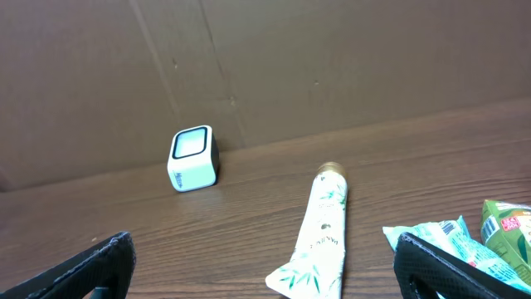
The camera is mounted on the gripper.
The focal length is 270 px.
- How far must the end effector travel sideways and vertically to aim directly at the white tube in metres?
= 0.042 right, 0.151 down
- How far would my fingertips travel in a straight line to get to the gold cap in metres?
= 0.320
- What lateral offset do the fingertips have to make up to be aligned with the green packet at (506, 219) in metres?
= 0.223 right
- What's the approach distance from the fingertips to the white tube in metres?
= 0.112
